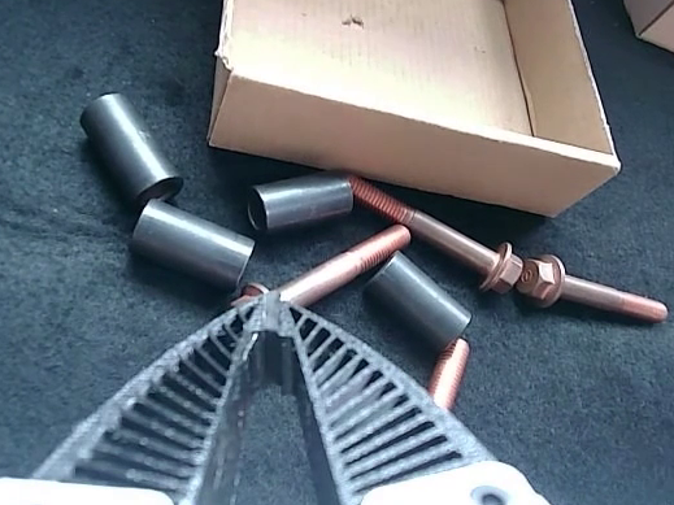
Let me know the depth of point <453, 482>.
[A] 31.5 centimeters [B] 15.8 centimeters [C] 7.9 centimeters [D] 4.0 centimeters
[C] 7.9 centimeters
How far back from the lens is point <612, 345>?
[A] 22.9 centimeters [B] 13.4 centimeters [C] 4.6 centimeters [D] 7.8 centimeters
[A] 22.9 centimeters
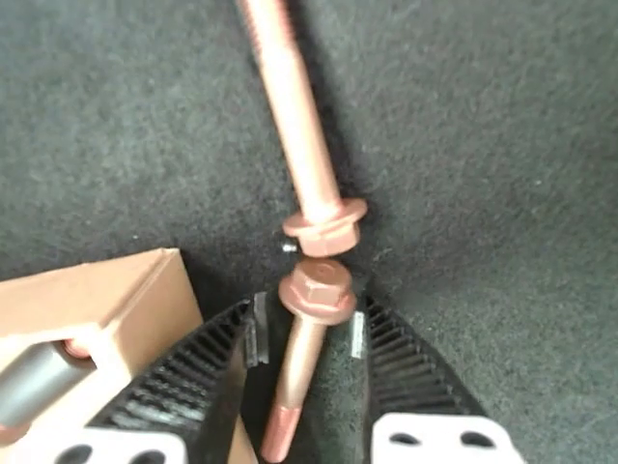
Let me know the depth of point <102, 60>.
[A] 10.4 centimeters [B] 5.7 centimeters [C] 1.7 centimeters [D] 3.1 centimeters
[A] 10.4 centimeters
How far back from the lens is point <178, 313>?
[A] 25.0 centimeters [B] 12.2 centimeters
[B] 12.2 centimeters
